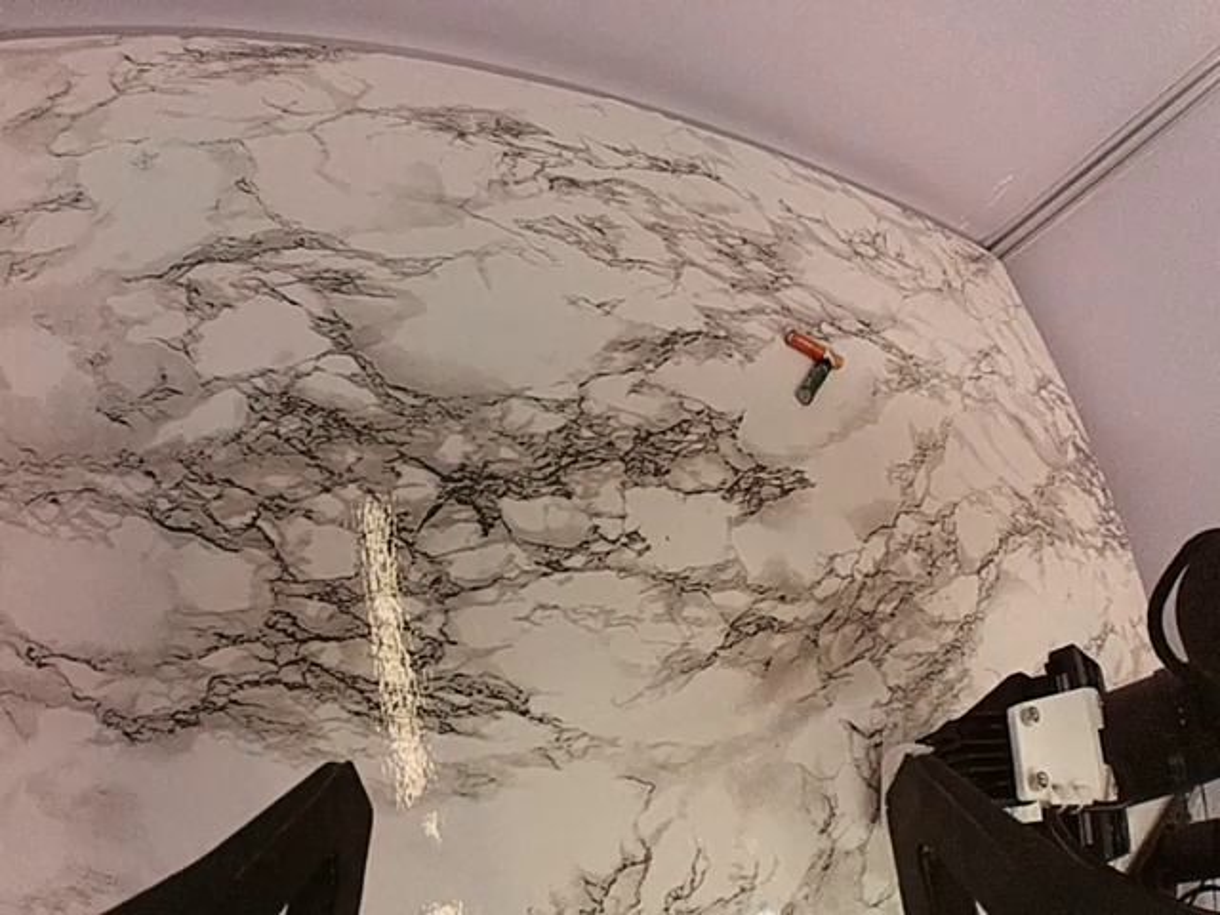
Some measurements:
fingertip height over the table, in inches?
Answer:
5.4 in
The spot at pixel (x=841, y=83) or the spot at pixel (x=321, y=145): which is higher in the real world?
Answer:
The spot at pixel (x=841, y=83)
